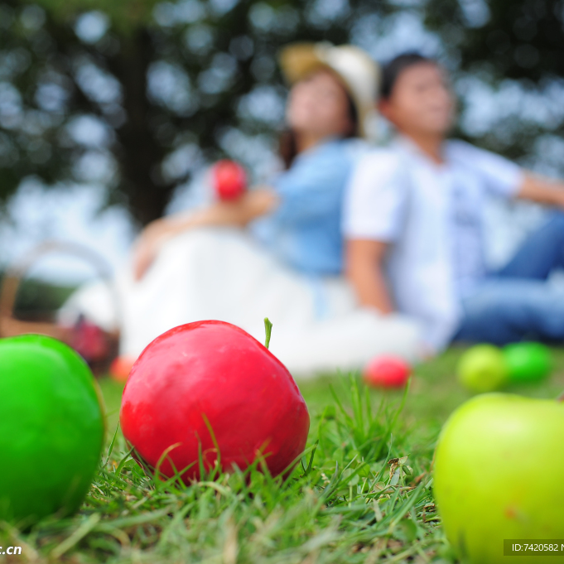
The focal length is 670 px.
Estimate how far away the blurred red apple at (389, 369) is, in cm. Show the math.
Edges: (363, 371), (411, 371)
Real span ≈ 23.9 cm
Apparent span = 411 − 363 = 48 px
Distance from the camera = focal length × real span ÷ apparent span = 670 × 23.9 ÷ 48 = 333.6 cm
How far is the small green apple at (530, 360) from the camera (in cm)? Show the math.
Edges: (505, 360), (552, 360)
Real span ≈ 24.9 cm
Apparent span = 552 − 505 = 47 px
Distance from the camera = focal length × real span ÷ apparent span = 670 × 24.9 ÷ 47 = 355.0 cm
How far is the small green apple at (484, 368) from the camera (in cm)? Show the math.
Edges: (456, 368), (506, 368)
Real span ≈ 24.9 cm
Apparent span = 506 − 456 = 50 px
Distance from the camera = focal length × real span ÷ apparent span = 670 × 24.9 ÷ 50 = 333.7 cm
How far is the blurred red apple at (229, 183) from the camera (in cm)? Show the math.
Edges: (229, 159), (229, 201)
Real span ≈ 28.3 cm
Apparent span = 201 − 159 = 42 px
Distance from the camera = focal length × real span ÷ apparent span = 670 × 28.3 ÷ 42 = 451.5 cm
